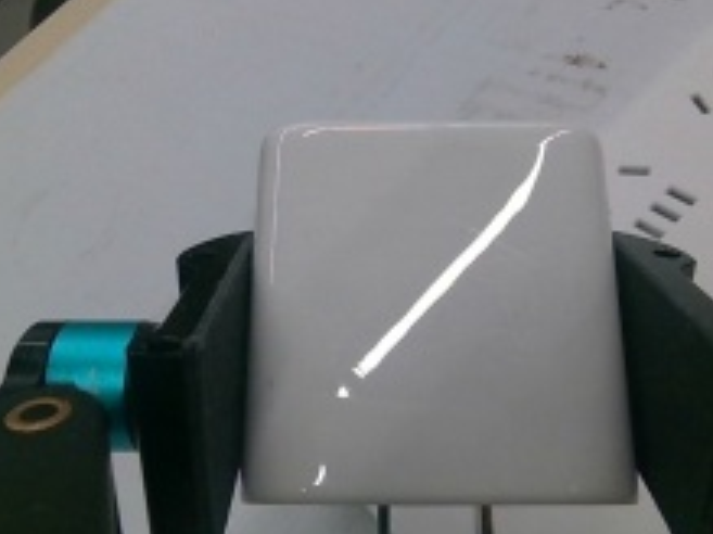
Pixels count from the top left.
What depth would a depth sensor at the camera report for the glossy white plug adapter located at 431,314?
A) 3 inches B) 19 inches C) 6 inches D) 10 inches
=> A
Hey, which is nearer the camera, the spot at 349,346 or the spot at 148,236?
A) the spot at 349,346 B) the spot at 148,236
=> A
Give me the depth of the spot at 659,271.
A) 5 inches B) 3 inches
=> B
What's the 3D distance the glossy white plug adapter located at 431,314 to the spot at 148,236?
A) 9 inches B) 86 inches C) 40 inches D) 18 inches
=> A
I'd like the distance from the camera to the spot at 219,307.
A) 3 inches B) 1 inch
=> A
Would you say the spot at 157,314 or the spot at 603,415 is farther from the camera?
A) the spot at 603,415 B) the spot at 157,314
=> B
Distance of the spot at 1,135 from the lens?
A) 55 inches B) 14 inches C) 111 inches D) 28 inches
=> B
